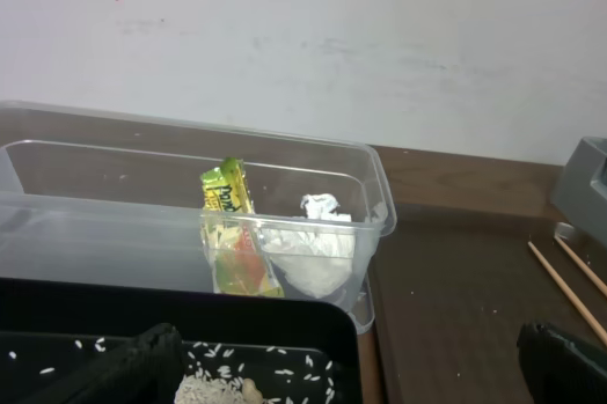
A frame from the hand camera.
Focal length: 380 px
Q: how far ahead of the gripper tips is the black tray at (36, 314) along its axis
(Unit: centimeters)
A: 11.8
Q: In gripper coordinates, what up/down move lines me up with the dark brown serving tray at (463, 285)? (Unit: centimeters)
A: 15.5 down
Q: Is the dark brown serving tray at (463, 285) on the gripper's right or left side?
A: right
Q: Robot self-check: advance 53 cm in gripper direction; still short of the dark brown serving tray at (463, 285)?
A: No.
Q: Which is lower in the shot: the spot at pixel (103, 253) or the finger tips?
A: The finger tips.
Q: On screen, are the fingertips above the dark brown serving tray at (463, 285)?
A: No.
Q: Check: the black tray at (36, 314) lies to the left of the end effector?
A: Yes.
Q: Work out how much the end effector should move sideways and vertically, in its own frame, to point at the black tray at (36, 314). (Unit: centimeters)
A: 20.6 left / 9.8 down
